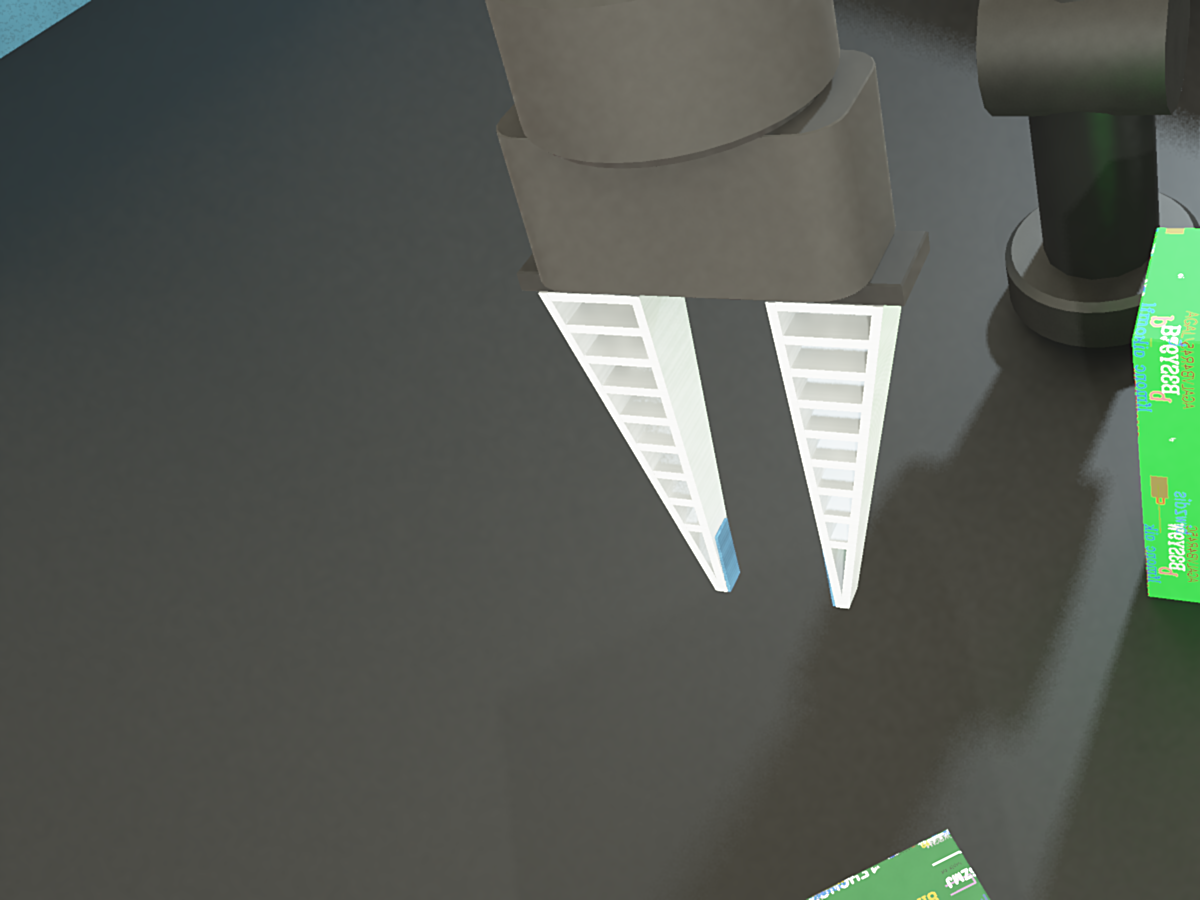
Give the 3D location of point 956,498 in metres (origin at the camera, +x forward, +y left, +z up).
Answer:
(0.789, -0.191, -0.026)

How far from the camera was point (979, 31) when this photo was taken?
28.42 inches

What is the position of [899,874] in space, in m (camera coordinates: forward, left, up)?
(0.495, -0.100, -0.142)

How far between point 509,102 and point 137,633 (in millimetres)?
524

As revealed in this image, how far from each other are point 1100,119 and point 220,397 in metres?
0.61

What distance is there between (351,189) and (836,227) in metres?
0.90

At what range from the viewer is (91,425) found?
3.499 ft

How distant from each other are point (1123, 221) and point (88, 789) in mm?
653

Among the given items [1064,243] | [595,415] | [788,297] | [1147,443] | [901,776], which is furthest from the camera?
[595,415]

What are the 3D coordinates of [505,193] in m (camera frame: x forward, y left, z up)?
(1.103, 0.071, 0.192)

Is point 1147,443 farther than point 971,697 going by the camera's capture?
No

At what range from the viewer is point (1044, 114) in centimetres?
74.9

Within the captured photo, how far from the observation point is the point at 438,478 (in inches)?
36.24

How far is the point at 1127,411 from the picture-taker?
2.603 feet

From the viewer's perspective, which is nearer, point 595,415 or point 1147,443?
point 1147,443

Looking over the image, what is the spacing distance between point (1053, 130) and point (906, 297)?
46.8 cm

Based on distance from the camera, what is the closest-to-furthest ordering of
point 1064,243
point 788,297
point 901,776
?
1. point 788,297
2. point 901,776
3. point 1064,243

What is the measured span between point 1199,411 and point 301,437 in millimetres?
586

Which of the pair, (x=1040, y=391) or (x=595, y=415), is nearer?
(x=1040, y=391)

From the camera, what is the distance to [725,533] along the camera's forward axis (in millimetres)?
425

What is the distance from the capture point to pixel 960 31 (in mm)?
1065

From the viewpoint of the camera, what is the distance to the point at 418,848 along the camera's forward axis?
746mm

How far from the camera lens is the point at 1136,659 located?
695 mm
